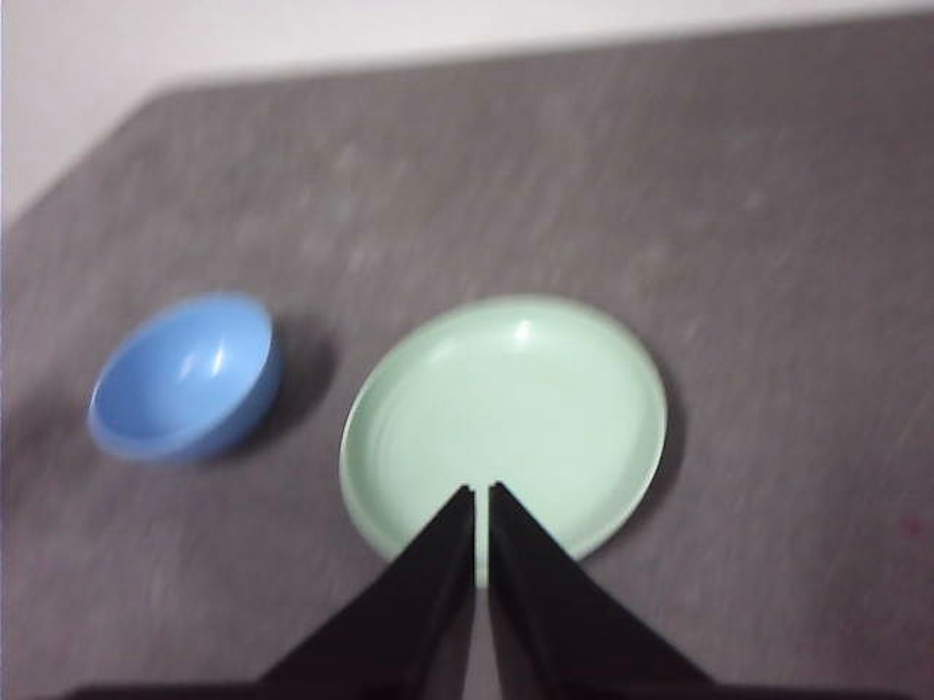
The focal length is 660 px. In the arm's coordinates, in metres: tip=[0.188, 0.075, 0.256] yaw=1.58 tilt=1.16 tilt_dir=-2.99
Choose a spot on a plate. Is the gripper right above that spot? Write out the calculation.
Plate: pixel (504, 423)
Going straight down, the gripper lands: below the picture
Offset right in the picture: about -0.054 m
Offset up in the picture: about 0.195 m
Picture right, in the arm's axes = (cos(yaw), sin(yaw)) = (cos(1.58), sin(1.58)) = (-0.009, 1.000)
Picture up, in the arm's axes = (-sin(yaw), cos(yaw)) = (-1.000, -0.009)
Move = offset right * picture right + offset up * picture up = -0.054 * (-0.009, 1.000) + 0.195 * (-1.000, -0.009) = (-0.195, -0.056) m
New position = tip + move = (0.188, 0.075) + (-0.195, -0.056) = (-0.007, 0.019) m
Distance to move = sqrt((-0.195)^2 + (-0.056)^2) = 0.203 m
Lined up (within 0.02 m)? 0.203 >= 0.02, so no
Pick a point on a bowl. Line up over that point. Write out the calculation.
Bowl: pixel (187, 376)
Going straight down, the gripper lands: below the picture
Offset right in the picture: about -0.298 m
Offset up in the picture: about 0.273 m
Picture right, in the arm's axes = (cos(yaw), sin(yaw)) = (cos(1.58), sin(1.58)) = (-0.009, 1.000)
Picture up, in the arm's axes = (-sin(yaw), cos(yaw)) = (-1.000, -0.009)
Move = offset right * picture right + offset up * picture up = -0.298 * (-0.009, 1.000) + 0.273 * (-1.000, -0.009) = (-0.270, -0.300) m
New position = tip + move = (0.188, 0.075) + (-0.270, -0.300) = (-0.082, -0.225) m
Distance to move = sqrt((-0.270)^2 + (-0.300)^2) = 0.404 m
Lined up already (within 0.02 m)? 0.404 >= 0.02, so no
